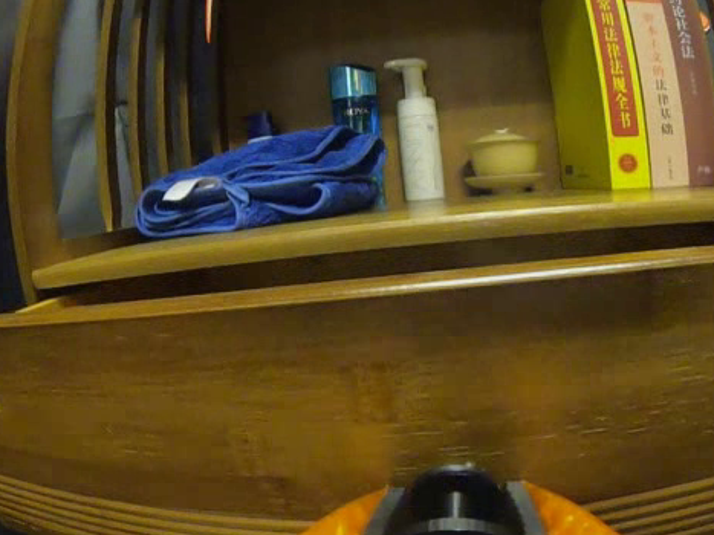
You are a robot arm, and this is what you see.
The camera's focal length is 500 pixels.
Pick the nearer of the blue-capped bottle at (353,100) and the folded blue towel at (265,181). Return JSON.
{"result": "folded blue towel"}
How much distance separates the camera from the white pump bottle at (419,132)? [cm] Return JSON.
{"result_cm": 54.1}
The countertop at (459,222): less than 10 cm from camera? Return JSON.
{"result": false}
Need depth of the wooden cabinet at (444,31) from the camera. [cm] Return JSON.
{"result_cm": 56.0}
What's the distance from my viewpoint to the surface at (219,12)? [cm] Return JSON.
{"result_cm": 59.8}
